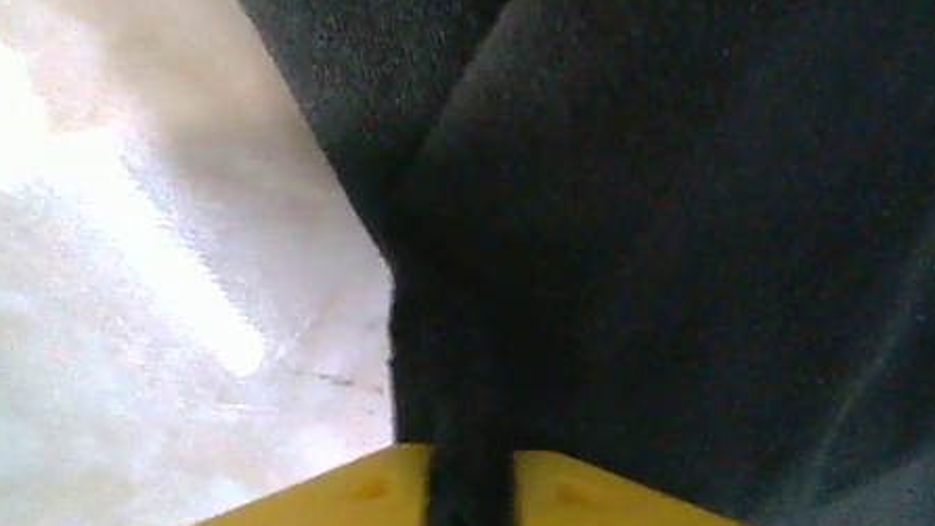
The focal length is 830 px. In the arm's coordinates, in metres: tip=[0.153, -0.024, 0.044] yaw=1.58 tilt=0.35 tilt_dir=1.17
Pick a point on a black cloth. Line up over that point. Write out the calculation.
Black cloth: at (701, 19)
Where the gripper would land: (473, 490)
Offset right in the picture ~ 0.036 m
Offset up in the picture ~ 0.044 m
Picture right, in the arm's axes = (cos(yaw), sin(yaw)) = (cos(1.58), sin(1.58)) = (-0.009, 1.000)
Picture up, in the arm's axes = (-sin(yaw), cos(yaw)) = (-1.000, -0.009)
Move = offset right * picture right + offset up * picture up = 0.036 * (-0.009, 1.000) + 0.044 * (-1.000, -0.009) = (-0.044, 0.036) m
Target = tip + move = (0.153, -0.024) + (-0.044, 0.036) = (0.109, 0.012) m
Length of the move = sqrt((-0.044)**2 + 0.036**2) = 0.057 m
Lined up to begin with (within 0.02 m)? 0.057 >= 0.02, so no
